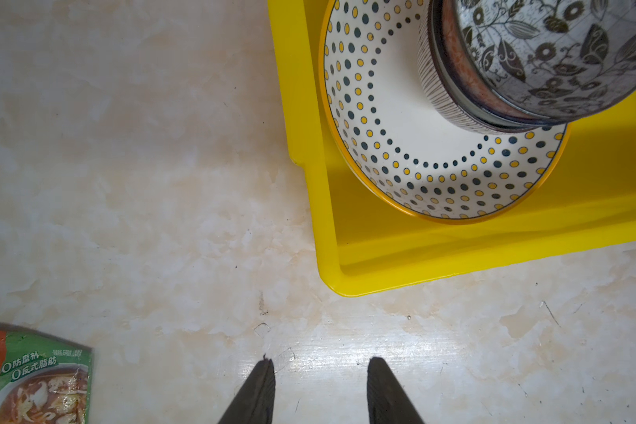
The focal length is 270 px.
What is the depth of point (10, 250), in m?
0.23
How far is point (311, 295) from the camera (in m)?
0.25
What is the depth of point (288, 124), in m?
0.15
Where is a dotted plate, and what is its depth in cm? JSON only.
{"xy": [446, 173], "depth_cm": 22.2}
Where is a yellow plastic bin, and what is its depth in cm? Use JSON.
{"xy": [615, 194], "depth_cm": 27.2}
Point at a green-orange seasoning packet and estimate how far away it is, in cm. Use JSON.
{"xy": [12, 380], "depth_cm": 22.0}
